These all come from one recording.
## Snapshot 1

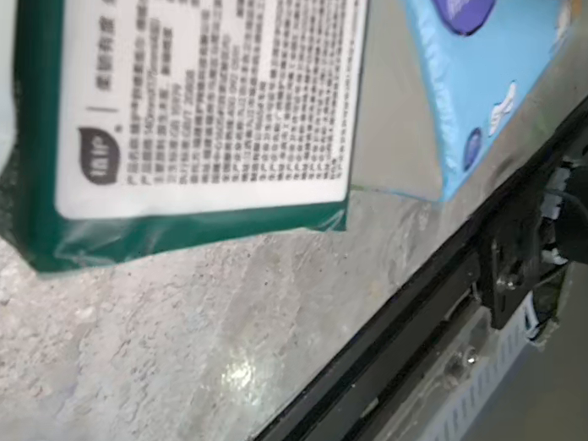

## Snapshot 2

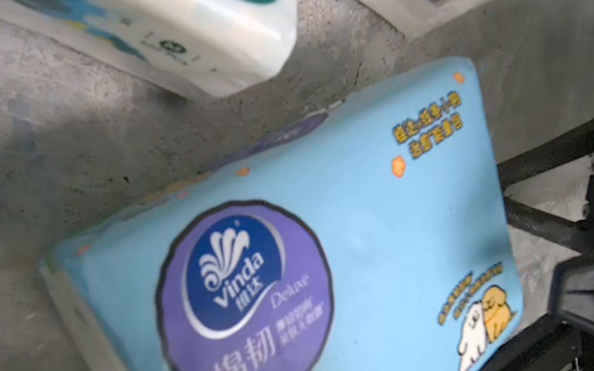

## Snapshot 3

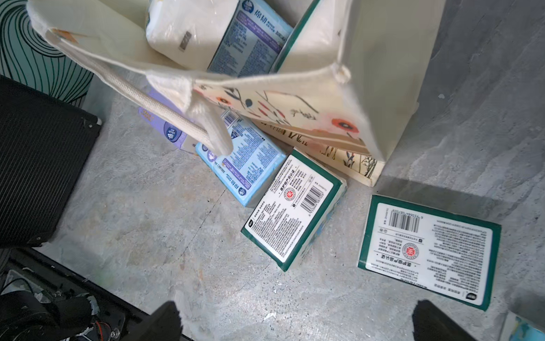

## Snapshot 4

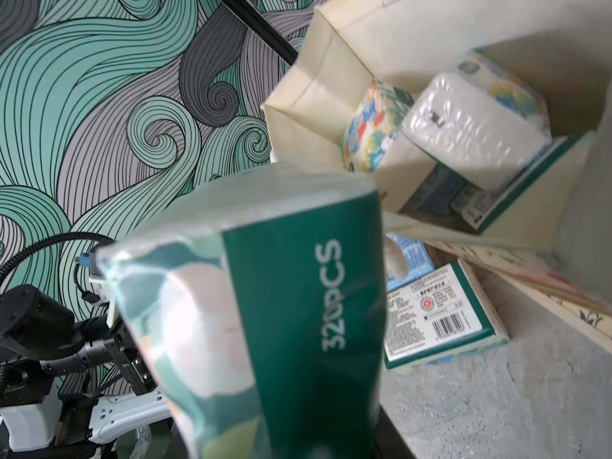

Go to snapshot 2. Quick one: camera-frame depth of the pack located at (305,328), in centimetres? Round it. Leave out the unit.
13
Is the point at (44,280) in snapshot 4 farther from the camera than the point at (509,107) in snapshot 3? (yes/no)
Yes
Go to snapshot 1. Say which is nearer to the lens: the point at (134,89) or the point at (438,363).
point at (134,89)
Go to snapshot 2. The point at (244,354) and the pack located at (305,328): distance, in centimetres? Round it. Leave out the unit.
2
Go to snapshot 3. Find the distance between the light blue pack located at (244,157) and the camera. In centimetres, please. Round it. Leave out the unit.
37
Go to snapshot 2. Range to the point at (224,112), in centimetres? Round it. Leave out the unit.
18
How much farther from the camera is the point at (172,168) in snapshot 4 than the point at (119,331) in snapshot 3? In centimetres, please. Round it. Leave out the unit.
26
